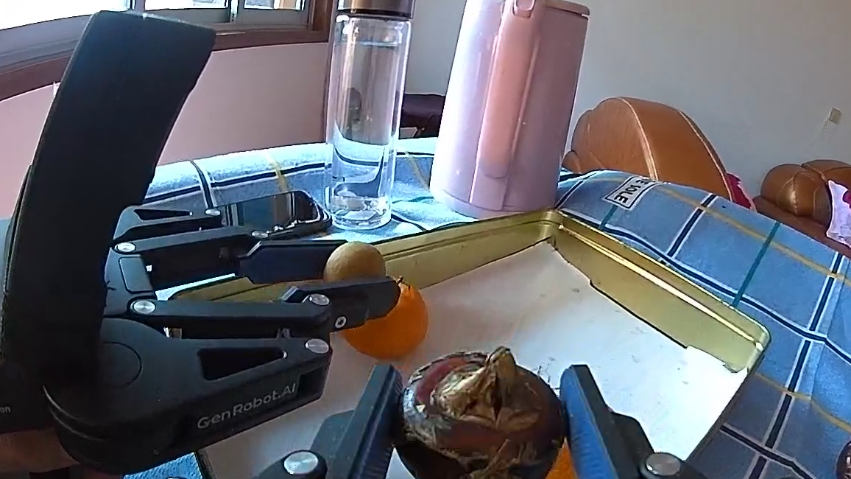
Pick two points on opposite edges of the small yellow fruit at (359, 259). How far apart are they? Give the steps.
Actual size ≈ 2.4 cm
Edges: (326, 263), (382, 257)
Size in pixels = sqrt((382 - 326)^2 + (263 - 257)^2) = 56 px
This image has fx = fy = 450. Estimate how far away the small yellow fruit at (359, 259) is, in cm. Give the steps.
Distance = focal length * actual size / size in pixels = 450 * 2.4 / 56 = 19.3 cm
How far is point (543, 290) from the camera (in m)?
0.322
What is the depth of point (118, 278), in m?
0.109
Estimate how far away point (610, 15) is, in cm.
208.9
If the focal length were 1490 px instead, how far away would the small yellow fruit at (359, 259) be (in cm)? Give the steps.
Distance = focal length * actual size / size in pixels = 1490 * 2.4 / 56 = 63.9 cm
